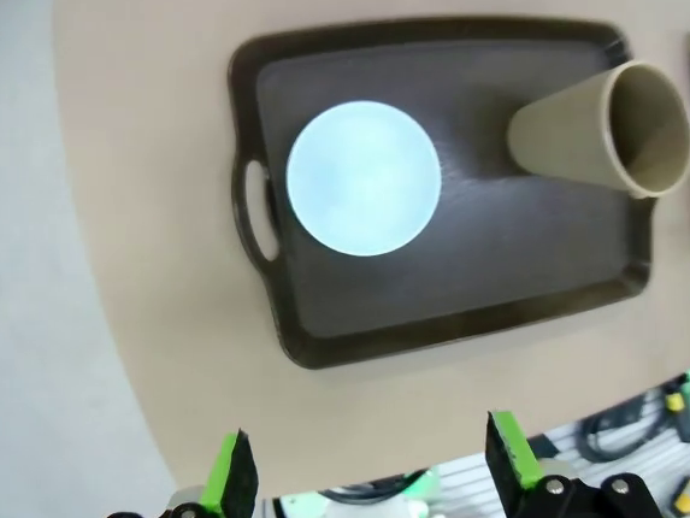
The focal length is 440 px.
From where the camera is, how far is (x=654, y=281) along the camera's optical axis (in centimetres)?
42.1

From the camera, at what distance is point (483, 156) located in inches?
14.77

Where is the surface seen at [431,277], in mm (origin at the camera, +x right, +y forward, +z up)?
(79, 392, -17)

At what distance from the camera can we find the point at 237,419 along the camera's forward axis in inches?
16.12

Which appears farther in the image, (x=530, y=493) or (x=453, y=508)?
(x=453, y=508)

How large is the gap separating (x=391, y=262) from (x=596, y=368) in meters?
0.28

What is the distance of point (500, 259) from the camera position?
1.293 feet

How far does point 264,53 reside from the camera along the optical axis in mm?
336

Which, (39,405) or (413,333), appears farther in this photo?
(39,405)

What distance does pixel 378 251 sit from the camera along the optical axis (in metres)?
0.33

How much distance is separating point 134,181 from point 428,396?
0.35 m

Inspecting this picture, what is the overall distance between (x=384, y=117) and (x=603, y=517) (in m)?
0.29

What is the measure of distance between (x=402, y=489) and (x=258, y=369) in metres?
0.31

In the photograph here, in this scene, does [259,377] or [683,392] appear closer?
[259,377]

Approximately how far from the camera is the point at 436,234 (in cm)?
38.5

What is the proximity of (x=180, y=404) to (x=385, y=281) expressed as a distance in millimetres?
239

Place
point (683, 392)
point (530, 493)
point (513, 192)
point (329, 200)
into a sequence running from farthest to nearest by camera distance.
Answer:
point (683, 392)
point (513, 192)
point (329, 200)
point (530, 493)

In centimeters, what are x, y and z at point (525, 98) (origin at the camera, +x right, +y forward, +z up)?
(16.8, 36.7, 15.2)

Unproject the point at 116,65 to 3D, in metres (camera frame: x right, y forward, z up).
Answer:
(-0.210, 0.335, 0.178)

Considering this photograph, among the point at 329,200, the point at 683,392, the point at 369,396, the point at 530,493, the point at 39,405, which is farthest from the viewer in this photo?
the point at 39,405

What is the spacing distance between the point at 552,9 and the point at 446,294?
0.31 metres

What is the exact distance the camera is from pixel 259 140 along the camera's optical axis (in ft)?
1.17

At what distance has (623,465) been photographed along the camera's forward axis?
653 millimetres
